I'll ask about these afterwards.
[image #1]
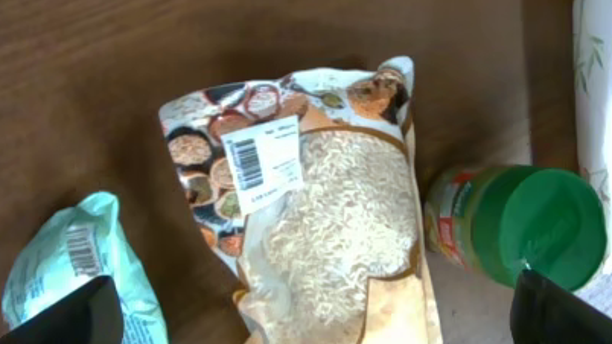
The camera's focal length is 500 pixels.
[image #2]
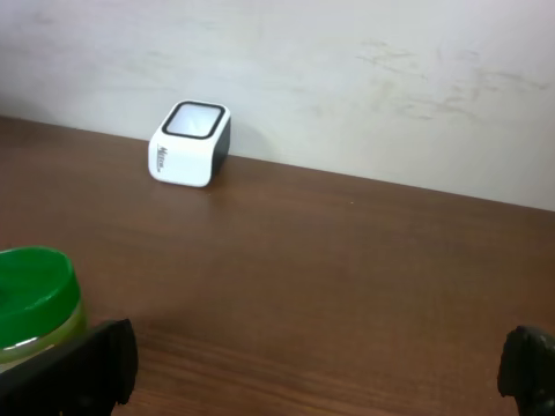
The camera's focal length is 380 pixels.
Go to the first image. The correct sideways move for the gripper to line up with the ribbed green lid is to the right.
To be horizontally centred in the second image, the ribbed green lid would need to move right.
